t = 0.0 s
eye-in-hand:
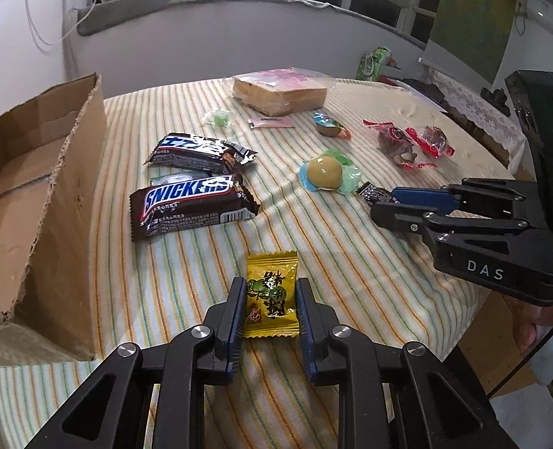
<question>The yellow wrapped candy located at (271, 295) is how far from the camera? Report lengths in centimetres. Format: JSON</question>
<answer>{"answer_cm": 11.5}</answer>
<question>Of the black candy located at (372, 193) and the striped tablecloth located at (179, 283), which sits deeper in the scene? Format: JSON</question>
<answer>{"answer": "black candy"}</answer>
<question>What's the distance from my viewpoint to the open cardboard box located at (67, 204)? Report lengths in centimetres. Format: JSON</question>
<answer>{"answer_cm": 9.0}</answer>
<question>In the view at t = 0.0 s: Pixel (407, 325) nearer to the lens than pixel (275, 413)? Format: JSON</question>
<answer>{"answer": false}</answer>
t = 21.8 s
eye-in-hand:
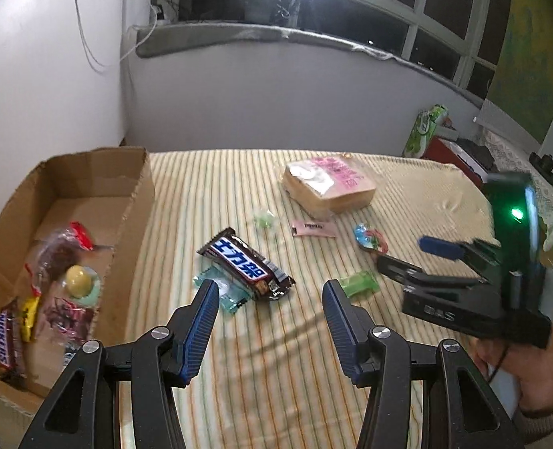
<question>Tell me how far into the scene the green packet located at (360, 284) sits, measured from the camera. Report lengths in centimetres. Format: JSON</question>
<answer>{"answer_cm": 22.1}</answer>
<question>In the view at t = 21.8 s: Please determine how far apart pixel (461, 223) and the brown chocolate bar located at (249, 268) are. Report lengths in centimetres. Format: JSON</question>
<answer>{"answer_cm": 35.6}</answer>
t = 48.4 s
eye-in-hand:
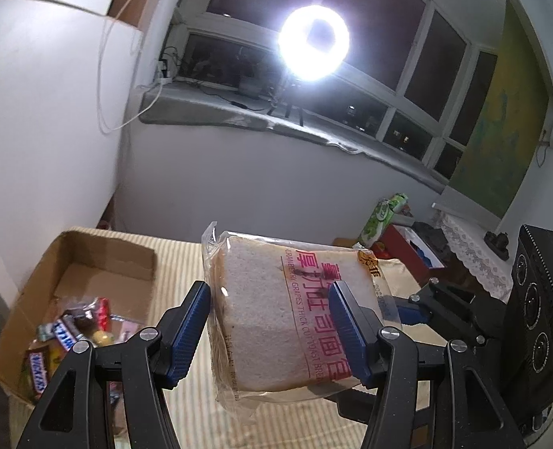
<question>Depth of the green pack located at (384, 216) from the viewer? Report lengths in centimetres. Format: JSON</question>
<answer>{"answer_cm": 108.5}</answer>
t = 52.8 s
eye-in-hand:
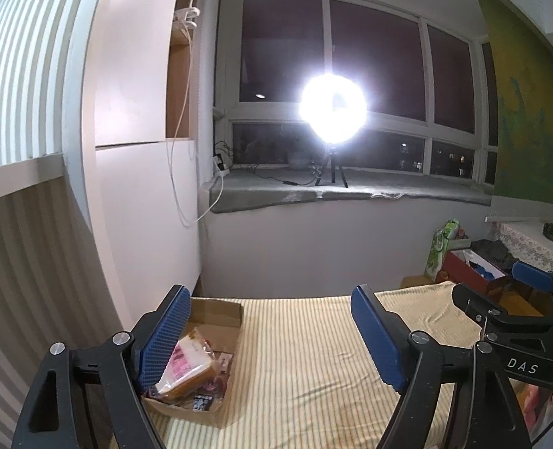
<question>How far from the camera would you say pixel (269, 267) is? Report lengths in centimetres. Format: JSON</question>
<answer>{"answer_cm": 105.2}</answer>
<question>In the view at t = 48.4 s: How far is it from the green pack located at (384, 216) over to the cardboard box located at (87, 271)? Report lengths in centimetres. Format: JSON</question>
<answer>{"answer_cm": 113.4}</answer>
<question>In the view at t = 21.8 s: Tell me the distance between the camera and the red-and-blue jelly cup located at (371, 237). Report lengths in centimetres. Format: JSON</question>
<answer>{"answer_cm": 24.9}</answer>
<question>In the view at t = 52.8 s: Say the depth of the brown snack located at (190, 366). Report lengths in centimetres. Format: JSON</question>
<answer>{"answer_cm": 30.4}</answer>
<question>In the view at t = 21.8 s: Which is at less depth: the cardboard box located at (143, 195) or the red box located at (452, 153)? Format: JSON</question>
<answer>{"answer": "cardboard box"}</answer>
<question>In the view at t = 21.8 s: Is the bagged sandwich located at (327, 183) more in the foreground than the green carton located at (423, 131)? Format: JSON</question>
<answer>{"answer": true}</answer>
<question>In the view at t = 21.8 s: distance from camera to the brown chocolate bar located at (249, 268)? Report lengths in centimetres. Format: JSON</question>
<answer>{"answer_cm": 20.2}</answer>
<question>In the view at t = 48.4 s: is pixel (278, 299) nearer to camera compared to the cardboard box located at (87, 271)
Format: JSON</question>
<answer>{"answer": true}</answer>
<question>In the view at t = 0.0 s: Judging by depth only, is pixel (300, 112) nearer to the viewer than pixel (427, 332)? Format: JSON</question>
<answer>{"answer": false}</answer>
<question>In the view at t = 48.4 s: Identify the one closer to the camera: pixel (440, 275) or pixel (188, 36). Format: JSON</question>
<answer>{"answer": "pixel (440, 275)"}</answer>
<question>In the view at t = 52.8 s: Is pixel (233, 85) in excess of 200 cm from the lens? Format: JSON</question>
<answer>{"answer": false}</answer>
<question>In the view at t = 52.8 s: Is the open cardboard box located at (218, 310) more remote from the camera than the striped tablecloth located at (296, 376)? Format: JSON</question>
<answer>{"answer": true}</answer>
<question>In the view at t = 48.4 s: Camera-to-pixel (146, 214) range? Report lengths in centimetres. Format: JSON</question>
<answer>{"answer_cm": 84.1}</answer>
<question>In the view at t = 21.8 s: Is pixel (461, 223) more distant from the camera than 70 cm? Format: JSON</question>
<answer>{"answer": false}</answer>
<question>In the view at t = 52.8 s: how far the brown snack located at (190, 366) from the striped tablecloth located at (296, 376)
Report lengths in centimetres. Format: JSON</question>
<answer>{"answer_cm": 18.5}</answer>
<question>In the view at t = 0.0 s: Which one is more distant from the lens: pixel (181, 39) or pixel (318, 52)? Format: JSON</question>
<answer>{"answer": "pixel (318, 52)"}</answer>
